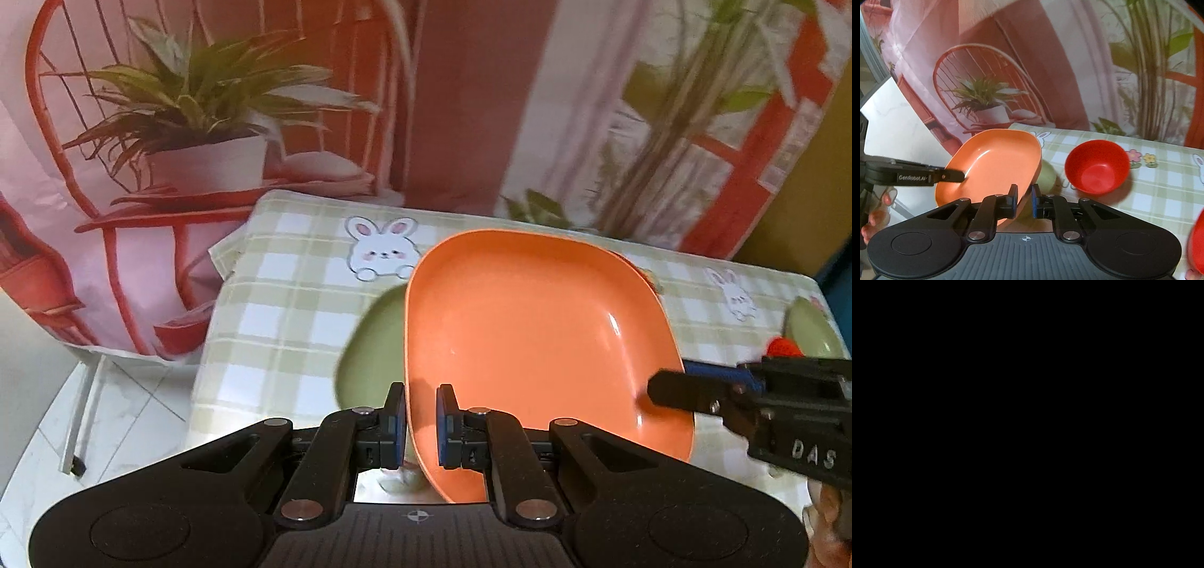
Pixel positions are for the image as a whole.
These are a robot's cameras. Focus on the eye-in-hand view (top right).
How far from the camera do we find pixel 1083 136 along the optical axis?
39.9cm

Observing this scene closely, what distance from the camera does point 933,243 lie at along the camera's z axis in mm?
45

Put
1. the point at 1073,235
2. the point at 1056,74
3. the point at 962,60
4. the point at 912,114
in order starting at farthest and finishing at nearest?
the point at 912,114
the point at 962,60
the point at 1056,74
the point at 1073,235

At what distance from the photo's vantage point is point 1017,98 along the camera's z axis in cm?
46.9

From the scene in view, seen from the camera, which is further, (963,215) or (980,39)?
(980,39)

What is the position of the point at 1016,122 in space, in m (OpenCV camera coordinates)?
(-0.031, -0.100, 0.581)

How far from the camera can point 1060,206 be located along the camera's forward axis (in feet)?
0.270

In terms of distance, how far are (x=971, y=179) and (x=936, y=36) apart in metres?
0.444

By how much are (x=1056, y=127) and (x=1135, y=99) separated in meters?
0.273

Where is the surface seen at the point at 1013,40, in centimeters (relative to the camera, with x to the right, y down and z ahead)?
(-2.6, -24.8, 30.4)

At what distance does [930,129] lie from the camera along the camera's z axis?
2.688 ft

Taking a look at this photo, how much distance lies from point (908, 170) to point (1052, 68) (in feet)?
1.134

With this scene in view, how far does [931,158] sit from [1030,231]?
40.01 inches

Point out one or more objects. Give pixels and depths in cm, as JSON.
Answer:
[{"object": "red bowl", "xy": [1096, 166], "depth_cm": 30.8}]

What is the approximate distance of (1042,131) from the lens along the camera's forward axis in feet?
1.596

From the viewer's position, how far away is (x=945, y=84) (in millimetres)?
507

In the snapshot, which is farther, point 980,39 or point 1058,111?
point 1058,111

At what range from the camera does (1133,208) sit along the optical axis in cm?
21.9
